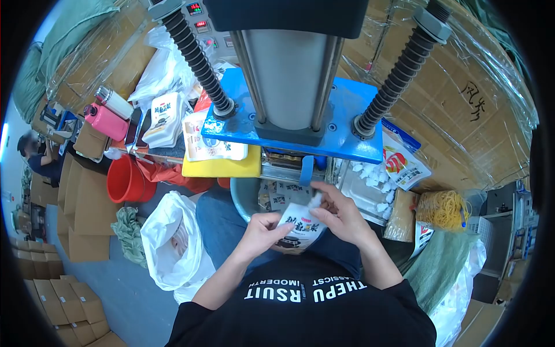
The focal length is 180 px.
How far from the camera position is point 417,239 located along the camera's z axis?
0.310 m

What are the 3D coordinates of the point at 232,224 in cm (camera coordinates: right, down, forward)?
(-11.4, 15.0, 47.3)

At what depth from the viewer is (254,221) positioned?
319 millimetres

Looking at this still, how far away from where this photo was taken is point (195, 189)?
1.171 meters

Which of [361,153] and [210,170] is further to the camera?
[210,170]

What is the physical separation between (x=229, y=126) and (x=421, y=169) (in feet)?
1.222

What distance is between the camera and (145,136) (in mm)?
430

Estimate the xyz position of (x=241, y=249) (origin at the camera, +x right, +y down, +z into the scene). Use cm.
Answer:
(-5.8, 14.3, 29.5)

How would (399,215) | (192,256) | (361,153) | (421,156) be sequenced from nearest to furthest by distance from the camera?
(361,153), (421,156), (399,215), (192,256)

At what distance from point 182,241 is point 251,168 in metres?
0.787

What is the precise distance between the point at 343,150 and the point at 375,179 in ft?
0.846

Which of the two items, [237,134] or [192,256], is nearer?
[237,134]

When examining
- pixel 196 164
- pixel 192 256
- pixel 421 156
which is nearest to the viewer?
pixel 421 156

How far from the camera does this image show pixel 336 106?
207 millimetres

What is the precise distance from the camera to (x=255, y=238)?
30.3 centimetres

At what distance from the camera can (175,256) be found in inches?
35.85

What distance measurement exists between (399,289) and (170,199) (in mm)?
816

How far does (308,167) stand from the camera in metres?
0.371

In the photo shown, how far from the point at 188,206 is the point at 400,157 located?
728 mm

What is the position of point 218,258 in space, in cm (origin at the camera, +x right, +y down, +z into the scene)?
(-15.8, 25.2, 45.0)

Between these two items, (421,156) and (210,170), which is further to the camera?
(210,170)

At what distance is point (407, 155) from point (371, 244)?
0.186 metres

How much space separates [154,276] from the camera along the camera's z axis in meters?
0.531
